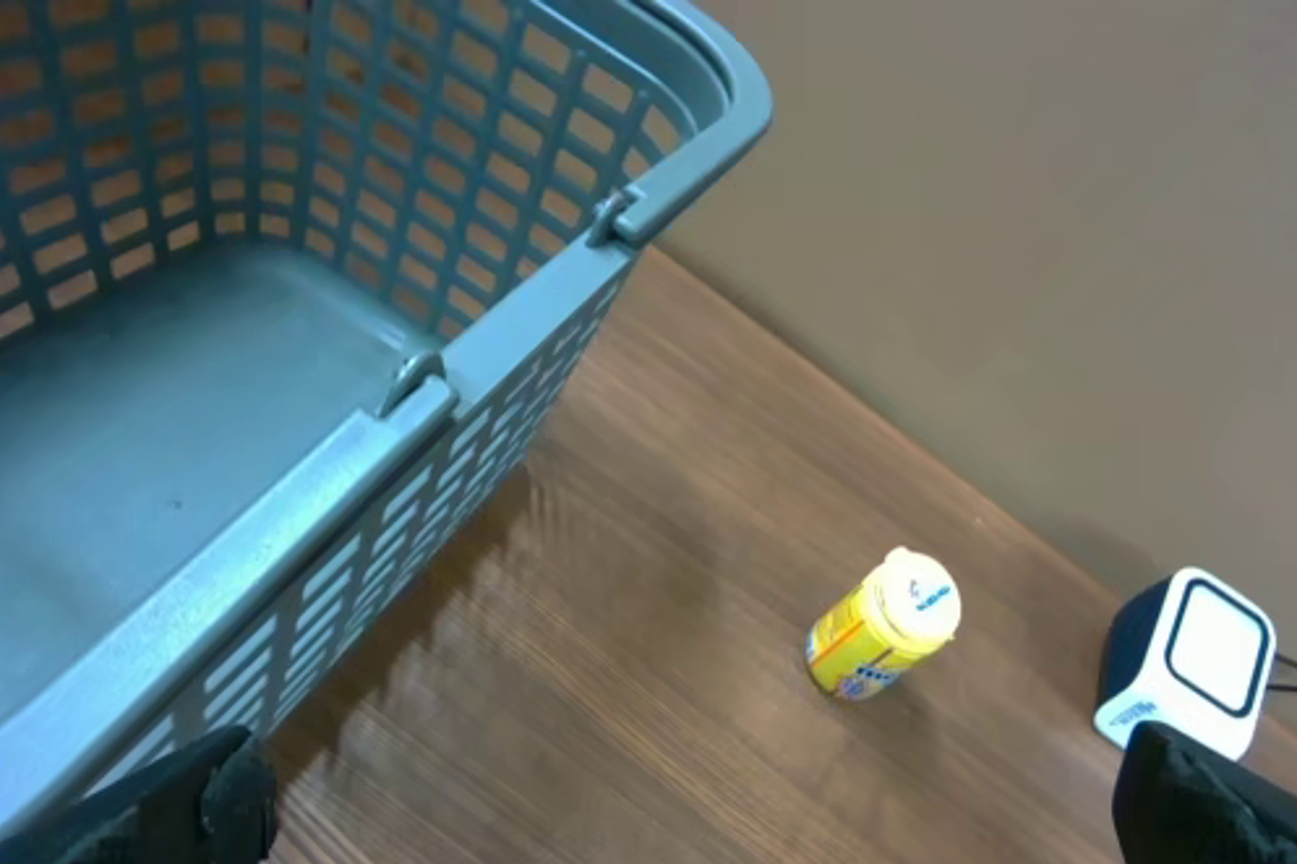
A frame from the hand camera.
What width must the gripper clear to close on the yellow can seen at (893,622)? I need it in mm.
Something like 50 mm.
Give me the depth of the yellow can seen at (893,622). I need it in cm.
46.6 cm or so.
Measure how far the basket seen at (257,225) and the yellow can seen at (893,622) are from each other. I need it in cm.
Roughly 44.7 cm in a straight line.
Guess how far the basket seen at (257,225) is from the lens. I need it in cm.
Looks like 51.5 cm.
